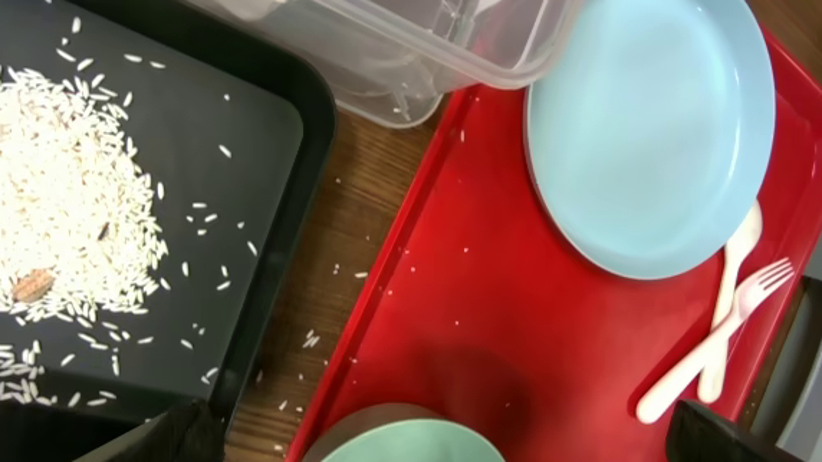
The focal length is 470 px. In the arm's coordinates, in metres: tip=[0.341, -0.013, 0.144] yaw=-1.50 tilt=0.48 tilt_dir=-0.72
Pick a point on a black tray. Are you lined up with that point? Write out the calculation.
Black tray: at (273, 122)
Spot straight below the gripper: (337, 288)
Gap right in the picture ≈ -0.028 m
Gap up in the picture ≈ 0.080 m
Picture right, in the arm's axes = (cos(yaw), sin(yaw)) = (cos(-1.50), sin(-1.50)) = (0.071, -0.997)
Picture up, in the arm's axes = (-sin(yaw), cos(yaw)) = (0.997, 0.071)
Move = gap right × picture right + gap up × picture up = -0.028 × (0.071, -0.997) + 0.080 × (0.997, 0.071) = (0.078, 0.034) m
Goal = tip + move = (0.341, -0.013) + (0.078, 0.034) = (0.419, 0.021) m
Length of the move = √(0.078² + 0.034²) = 0.085 m
Lined up (within 0.02 m)? 0.085 ≥ 0.02, so no
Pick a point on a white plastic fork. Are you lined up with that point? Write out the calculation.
White plastic fork: at (762, 284)
Spot straight below the gripper: (337, 288)
Gap right in the picture ≈ 0.302 m
Gap up in the picture ≈ -0.011 m
Picture right, in the arm's axes = (cos(yaw), sin(yaw)) = (cos(-1.50), sin(-1.50)) = (0.071, -0.997)
Picture up, in the arm's axes = (-sin(yaw), cos(yaw)) = (0.997, 0.071)
Move = gap right × picture right + gap up × picture up = 0.302 × (0.071, -0.997) + (-0.011) × (0.997, 0.071) = (0.010, -0.302) m
Goal = tip + move = (0.341, -0.013) + (0.010, -0.302) = (0.351, -0.315) m
Length of the move = √(0.010² + (-0.302)²) = 0.302 m
Lined up (within 0.02 m)? 0.302 ≥ 0.02, so no
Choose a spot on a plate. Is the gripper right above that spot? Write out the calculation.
Plate: at (653, 101)
Spot straight below the gripper: (337, 288)
Gap right in the picture ≈ 0.193 m
Gap up in the picture ≈ 0.110 m
Picture right, in the arm's axes = (cos(yaw), sin(yaw)) = (cos(-1.50), sin(-1.50)) = (0.071, -0.997)
Picture up, in the arm's axes = (-sin(yaw), cos(yaw)) = (0.997, 0.071)
Move = gap right × picture right + gap up × picture up = 0.193 × (0.071, -0.997) + 0.110 × (0.997, 0.071) = (0.123, -0.185) m
Goal = tip + move = (0.341, -0.013) + (0.123, -0.185) = (0.464, -0.198) m
Length of the move = √(0.123² + (-0.185)²) = 0.222 m
Lined up (within 0.02 m)? 0.222 ≥ 0.02, so no
